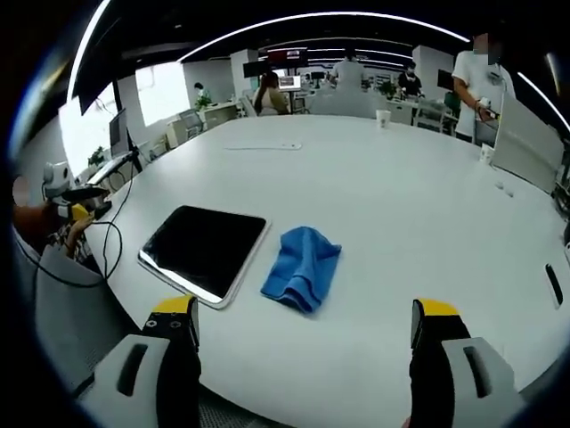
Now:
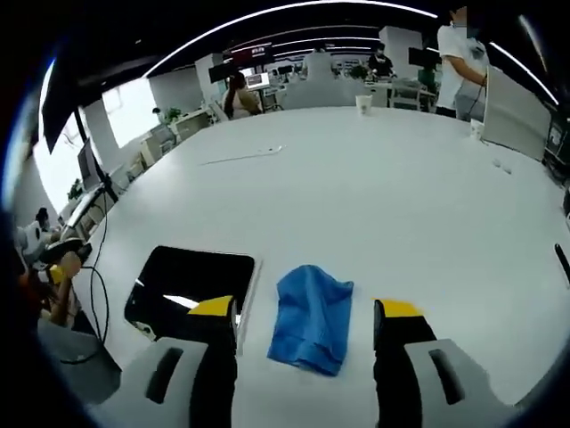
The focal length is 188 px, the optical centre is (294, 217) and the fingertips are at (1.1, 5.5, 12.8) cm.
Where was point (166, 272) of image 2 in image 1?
[187, 225]
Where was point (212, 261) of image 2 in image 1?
[229, 220]
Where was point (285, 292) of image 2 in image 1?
[286, 243]
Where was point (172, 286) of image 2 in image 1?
[189, 235]
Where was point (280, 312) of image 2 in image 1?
[279, 258]
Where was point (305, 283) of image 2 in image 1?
[303, 238]
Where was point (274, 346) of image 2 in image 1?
[268, 283]
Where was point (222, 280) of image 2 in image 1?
[235, 234]
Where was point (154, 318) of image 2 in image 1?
[166, 259]
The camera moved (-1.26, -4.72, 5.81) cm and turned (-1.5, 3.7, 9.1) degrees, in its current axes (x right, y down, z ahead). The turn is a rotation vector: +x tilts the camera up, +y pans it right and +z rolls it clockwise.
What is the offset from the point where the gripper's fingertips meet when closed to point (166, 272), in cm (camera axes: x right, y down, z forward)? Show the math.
Match in image 1: (187, 225)
Lens distortion: too large to triangulate
Depth ≈ 23.7 cm
Right of the camera ≈ -20.2 cm
Down from the camera ≈ 8.7 cm
Offset = (right, down, depth) - fingertips = (-20.2, 8.7, 23.7) - (1.1, 5.5, 12.8) = (-21.3, 3.2, 10.9) cm
Is that point where the fingertips would close? no
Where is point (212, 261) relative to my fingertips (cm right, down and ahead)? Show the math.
Match in image 1: (229, 220)
Lens distortion: too large to triangulate
Depth ≈ 24.4 cm
Right of the camera ≈ -11.8 cm
Down from the camera ≈ 6.3 cm
Offset = (right, down, depth) - fingertips = (-11.8, 6.3, 24.4) - (1.1, 5.5, 12.8) = (-12.9, 0.8, 11.6) cm
Is that point where the fingertips would close? no
